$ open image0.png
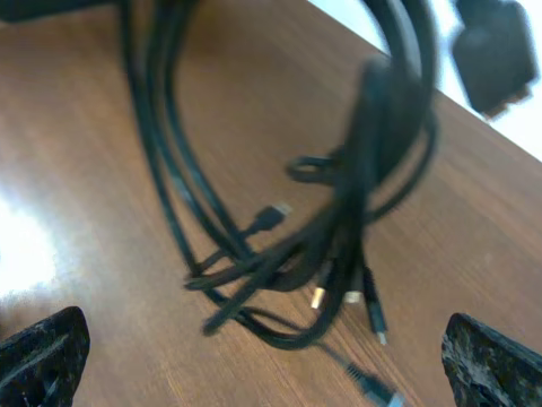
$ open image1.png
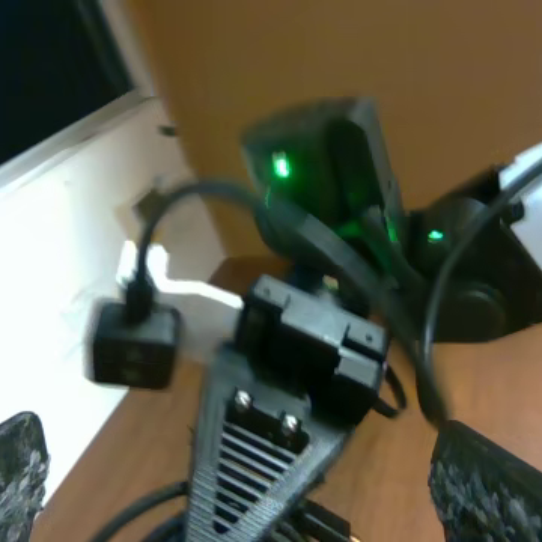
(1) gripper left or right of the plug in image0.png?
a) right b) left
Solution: b
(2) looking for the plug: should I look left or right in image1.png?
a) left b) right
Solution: a
